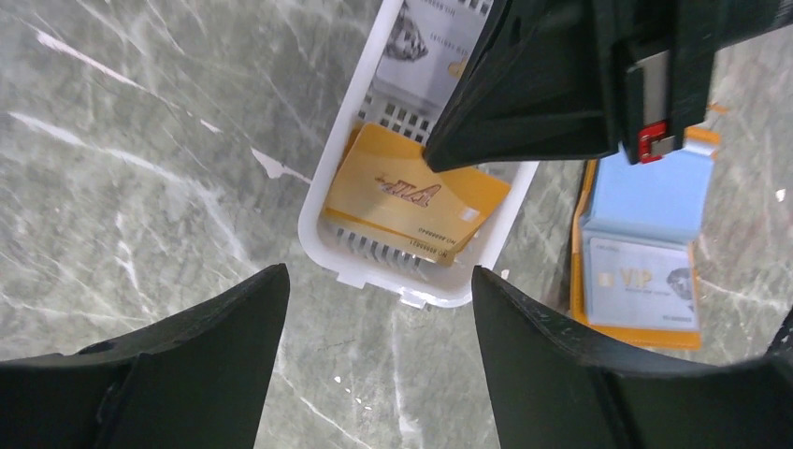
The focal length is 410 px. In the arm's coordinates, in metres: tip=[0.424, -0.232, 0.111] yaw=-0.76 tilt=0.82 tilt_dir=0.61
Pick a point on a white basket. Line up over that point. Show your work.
White basket: pixel (367, 262)
Going straight down, the gripper lands at: (357, 248)
Gap right in the image ≈ 0.005 m
Gap up in the image ≈ -0.007 m
Image right, in the arm's axes = (cos(yaw), sin(yaw)) = (cos(-0.76), sin(-0.76)) = (0.725, -0.689)
Image up, in the arm's axes = (-sin(yaw), cos(yaw)) = (0.689, 0.725)
Move = gap right × image right + gap up × image up = 0.005 × (0.725, -0.689) + (-0.007) × (0.689, 0.725) = (-0.001, -0.009) m
New position = tip + move = (0.424, -0.232) + (-0.001, -0.009) = (0.423, -0.241) m
Length of the move = √((-0.001)² + (-0.009)²) = 0.009 m
Lined up to begin with (within 0.02 m)? 0.009 < 0.02, so yes
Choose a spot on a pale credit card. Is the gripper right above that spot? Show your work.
Pale credit card: pixel (640, 290)
Going straight down, the gripper lands at: (357, 248)
Gap right in the image ≈ 0.194 m
Gap up in the image ≈ -0.035 m
Image right, in the arm's axes = (cos(yaw), sin(yaw)) = (cos(-0.76), sin(-0.76)) = (0.725, -0.689)
Image up, in the arm's axes = (-sin(yaw), cos(yaw)) = (0.689, 0.725)
Move = gap right × image right + gap up × image up = 0.194 × (0.725, -0.689) + (-0.035) × (0.689, 0.725) = (0.117, -0.159) m
New position = tip + move = (0.424, -0.232) + (0.117, -0.159) = (0.541, -0.391) m
Length of the move = √(0.117² + (-0.159)²) = 0.197 m
Lined up (within 0.02 m)? 0.197 ≥ 0.02, so no
